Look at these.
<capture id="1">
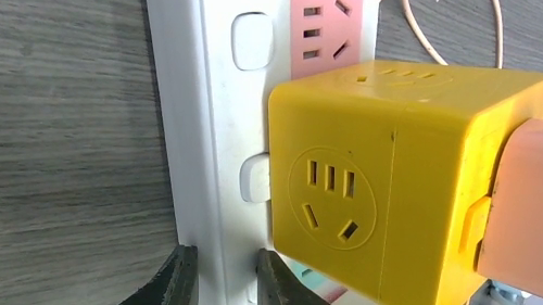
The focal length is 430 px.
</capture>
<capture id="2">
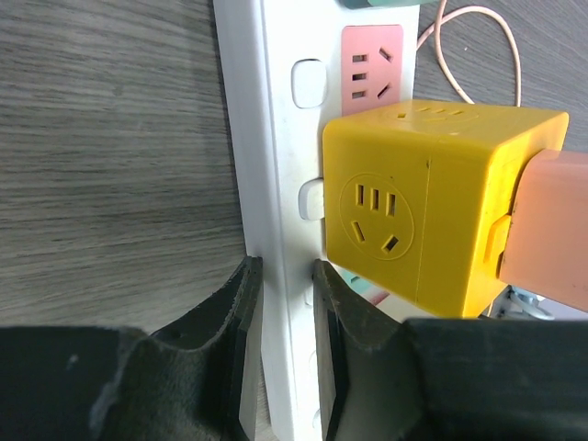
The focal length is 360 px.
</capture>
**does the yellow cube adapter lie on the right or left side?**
right

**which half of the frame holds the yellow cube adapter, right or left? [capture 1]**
right

